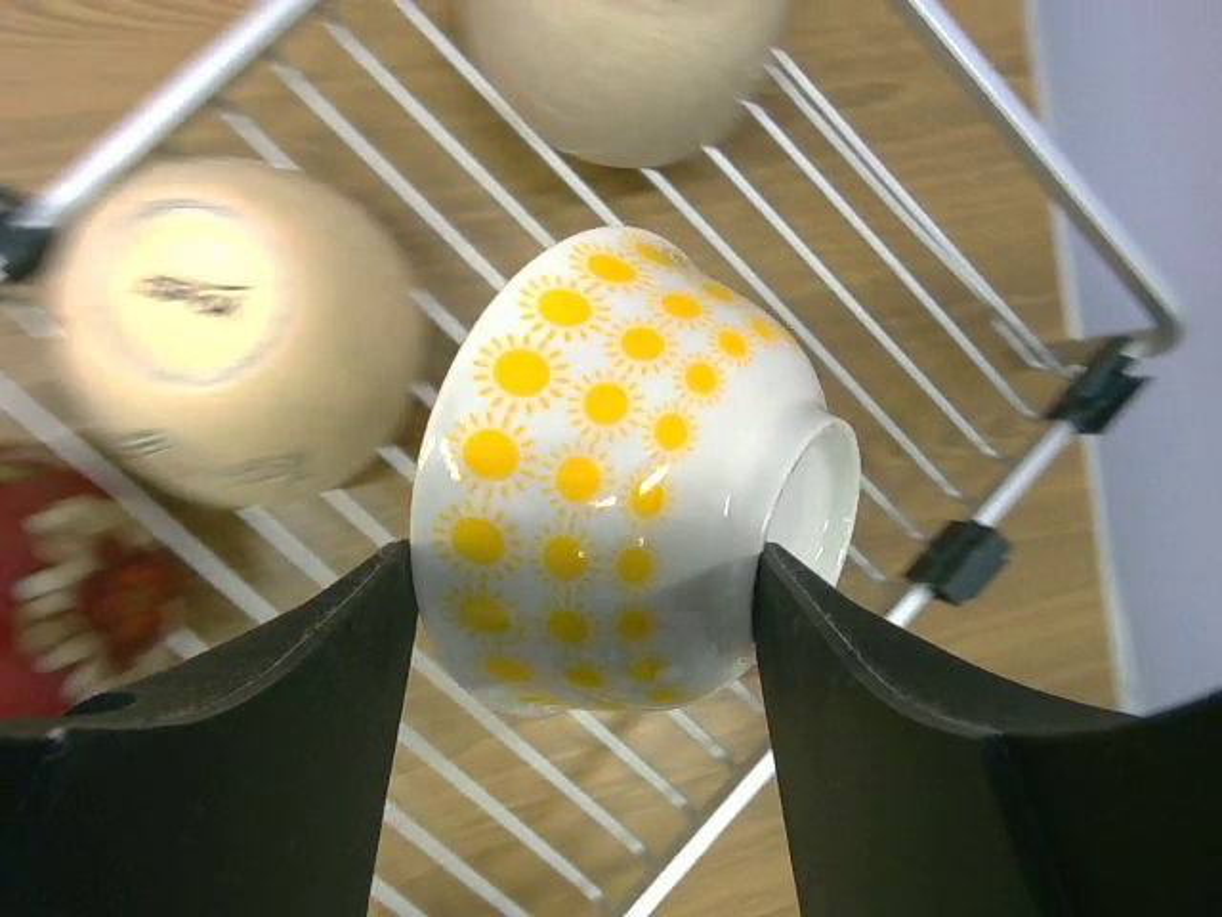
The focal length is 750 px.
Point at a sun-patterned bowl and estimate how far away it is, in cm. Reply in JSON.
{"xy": [634, 430], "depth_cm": 13.7}
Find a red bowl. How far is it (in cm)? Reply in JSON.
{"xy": [90, 591], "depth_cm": 21.4}
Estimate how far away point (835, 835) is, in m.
0.088
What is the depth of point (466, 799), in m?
0.318
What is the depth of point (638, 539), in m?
0.135
